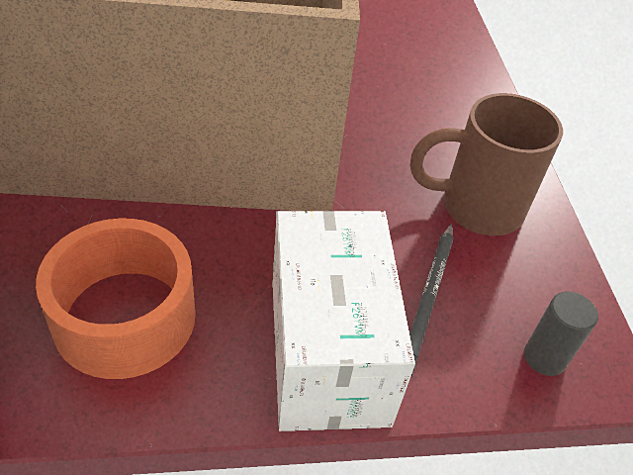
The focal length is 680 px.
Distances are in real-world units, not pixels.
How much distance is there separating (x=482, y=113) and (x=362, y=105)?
144mm

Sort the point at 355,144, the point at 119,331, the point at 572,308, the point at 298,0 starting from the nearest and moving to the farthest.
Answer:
1. the point at 119,331
2. the point at 572,308
3. the point at 355,144
4. the point at 298,0

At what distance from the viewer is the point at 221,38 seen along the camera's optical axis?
0.42m

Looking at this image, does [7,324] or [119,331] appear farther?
[7,324]

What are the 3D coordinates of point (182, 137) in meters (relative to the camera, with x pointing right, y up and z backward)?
(-0.095, 0.071, -0.482)

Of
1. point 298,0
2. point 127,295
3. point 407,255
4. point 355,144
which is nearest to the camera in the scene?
point 127,295

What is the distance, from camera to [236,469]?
1.30 meters

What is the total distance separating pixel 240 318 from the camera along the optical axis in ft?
1.53

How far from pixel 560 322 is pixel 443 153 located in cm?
22.3

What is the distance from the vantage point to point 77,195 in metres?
0.53

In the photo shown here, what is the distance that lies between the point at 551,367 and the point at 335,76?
23.7 cm

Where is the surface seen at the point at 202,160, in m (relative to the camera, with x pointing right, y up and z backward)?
(-0.084, 0.056, -0.499)

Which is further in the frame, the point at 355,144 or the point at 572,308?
the point at 355,144

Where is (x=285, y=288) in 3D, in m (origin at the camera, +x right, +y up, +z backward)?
(-0.018, -0.029, -0.391)

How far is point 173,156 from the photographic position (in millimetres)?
496

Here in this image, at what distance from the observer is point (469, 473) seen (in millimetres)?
1334

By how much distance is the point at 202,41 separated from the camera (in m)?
0.42

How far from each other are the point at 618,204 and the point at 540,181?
1.53 metres

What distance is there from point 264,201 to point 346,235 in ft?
0.41

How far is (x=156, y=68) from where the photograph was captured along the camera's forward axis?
0.44 m

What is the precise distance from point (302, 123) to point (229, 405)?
0.20m

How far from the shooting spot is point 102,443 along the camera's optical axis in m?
0.40

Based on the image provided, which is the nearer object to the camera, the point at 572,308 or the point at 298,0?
the point at 572,308
